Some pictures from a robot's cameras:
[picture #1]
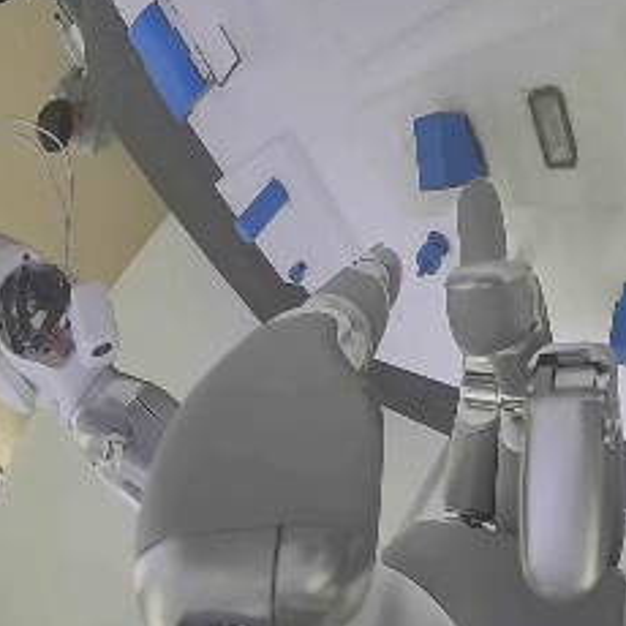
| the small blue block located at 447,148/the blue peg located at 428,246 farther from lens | The blue peg. |
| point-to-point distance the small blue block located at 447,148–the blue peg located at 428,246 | 7 centimeters. |
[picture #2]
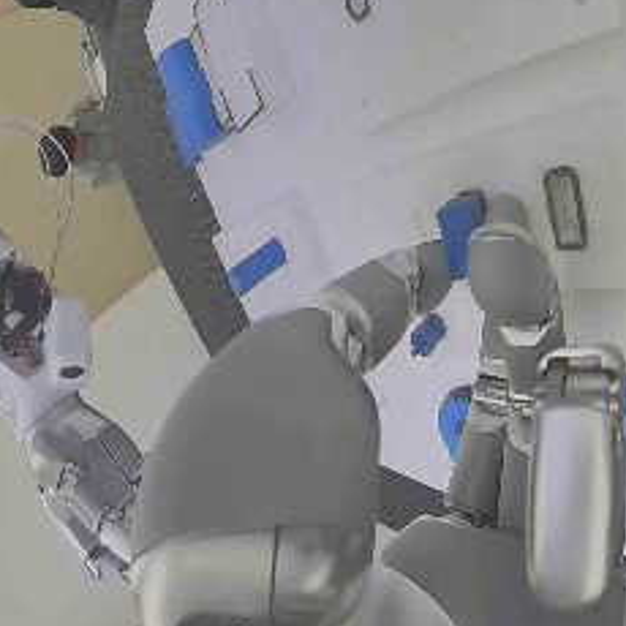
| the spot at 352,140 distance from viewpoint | 17 centimeters. |
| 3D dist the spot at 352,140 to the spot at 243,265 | 10 centimeters. |
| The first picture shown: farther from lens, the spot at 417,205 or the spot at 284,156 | The spot at 284,156. |
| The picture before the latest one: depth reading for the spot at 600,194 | 9 centimeters. |
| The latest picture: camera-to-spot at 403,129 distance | 14 centimeters. |
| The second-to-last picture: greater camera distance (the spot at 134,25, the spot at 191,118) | The spot at 191,118. |
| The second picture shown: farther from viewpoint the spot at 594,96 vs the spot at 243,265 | The spot at 243,265. |
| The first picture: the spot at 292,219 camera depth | 27 centimeters. |
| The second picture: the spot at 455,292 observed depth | 17 centimeters. |
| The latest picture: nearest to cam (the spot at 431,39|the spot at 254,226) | The spot at 431,39. |
